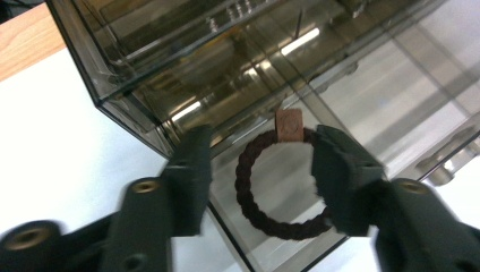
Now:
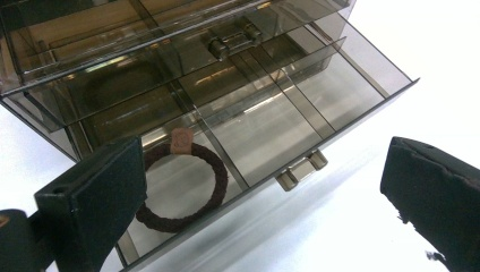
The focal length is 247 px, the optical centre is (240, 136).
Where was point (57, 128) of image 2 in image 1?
[152, 127]
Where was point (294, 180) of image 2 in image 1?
[449, 174]
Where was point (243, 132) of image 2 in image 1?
[340, 101]
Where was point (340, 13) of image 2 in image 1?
out of view
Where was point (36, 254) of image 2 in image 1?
on the gripper
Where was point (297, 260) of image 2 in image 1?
hidden
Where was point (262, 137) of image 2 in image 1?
[363, 107]
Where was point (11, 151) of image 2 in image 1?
[83, 138]
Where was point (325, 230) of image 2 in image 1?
hidden
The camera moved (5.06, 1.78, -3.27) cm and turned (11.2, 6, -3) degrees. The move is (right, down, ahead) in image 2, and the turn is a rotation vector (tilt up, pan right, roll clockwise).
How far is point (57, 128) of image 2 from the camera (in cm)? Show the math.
Same point in image 1: (152, 127)
Lens distortion: small
Corrected for the turn = (152, 127) rotated by (-11.2, -6, 3) degrees = (120, 171)
Shift in x = 120 - 57 = 63 px
Pixels from centre = 120 - 240 = -120 px
Depth = (focal length × move right - pixels from centre × move ahead) / shift = (247 × 5.06 - (-120) × (-3.27)) / 63 = (1249.82 - 392.4) / 63 = 857.42 / 63 = 13.6 cm
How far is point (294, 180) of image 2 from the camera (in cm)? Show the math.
Same point in image 1: (449, 174)
Lens distortion: small
Corrected for the turn = (449, 174) rotated by (-11.2, -6, 3) degrees = (414, 231)
Shift in x = 414 - 294 = 120 px
Pixels from centre = 414 - 240 = 174 px
Depth = (focal length × move right - pixels from centre × move ahead) / shift = (247 × 5.06 - 174 × (-3.27)) / 120 = (1249.82 - (-568.98)) / 120 = 1818.8 / 120 = 15.2 cm
